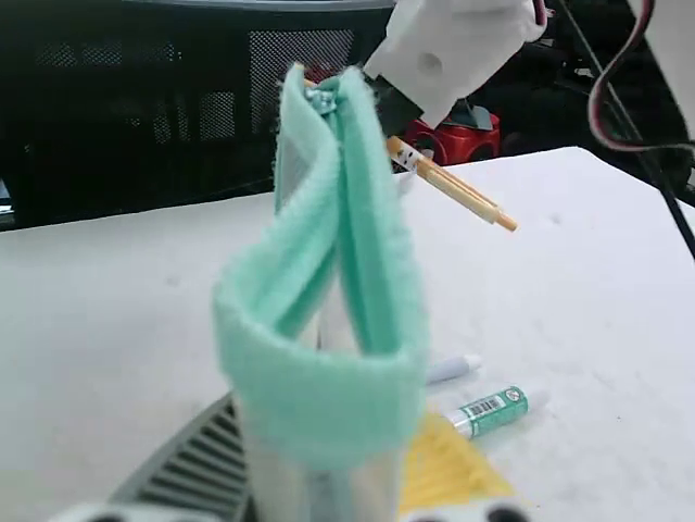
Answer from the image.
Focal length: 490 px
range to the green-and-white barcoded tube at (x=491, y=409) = 31.2 cm.
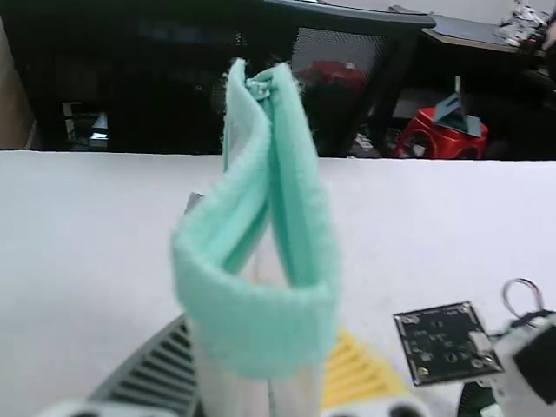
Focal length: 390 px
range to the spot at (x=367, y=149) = 219.7 cm.
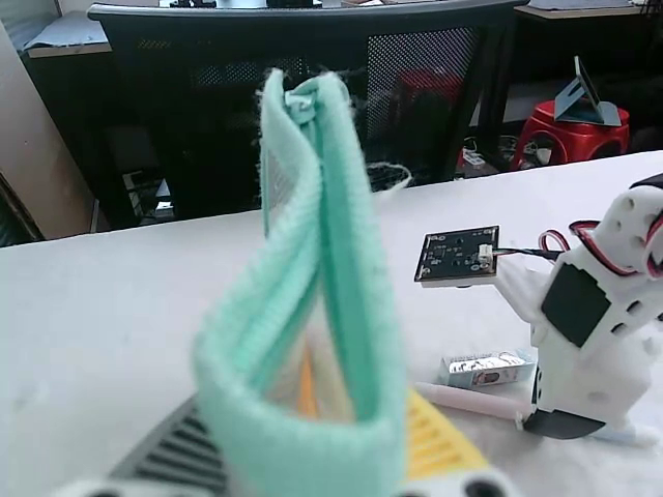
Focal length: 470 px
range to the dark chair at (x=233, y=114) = 56.6 cm.
